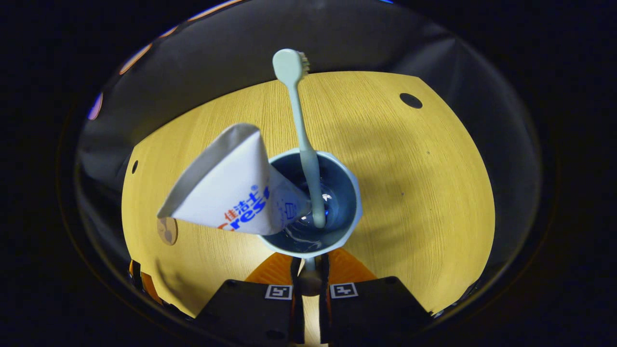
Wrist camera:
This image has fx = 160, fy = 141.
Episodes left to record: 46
**What distance is the surface at 368,258 from the camera at (centimetres)?**
I'd say 16.0 centimetres.

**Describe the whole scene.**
A bluish cup sits on a light wood-grain surface with a pale green toothbrush and a white Crest toothpaste tube standing in it. The gripper's orange and black parts are at the bottom, with two small black-and-white markers. Dark surroundings frame the wide-angle view.

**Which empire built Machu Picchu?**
Machu Picchu was built by the Inca Empire.

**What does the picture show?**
A gripper camera looks down on a cup holding a toothbrush and a tube of toothpaste on a wood-grain surface.

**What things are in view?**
A cup, a pale green toothbrush, a white toothpaste tube, a wood-grain surface and parts of a gripper.

**The counter @ 409,183 — depth (centimetres)?**
Roughly 18.8 centimetres from the viewpoint.

**If you measured straight from the surface at 339,133 to the counter @ 409,183 with a ruler, what would you get (centimetres)?**
About 13.7 centimetres.

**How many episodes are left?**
46 episodes

**between the surface at 400,160 and the surface at 285,262 which is further from camera**
That's the surface at 400,160.

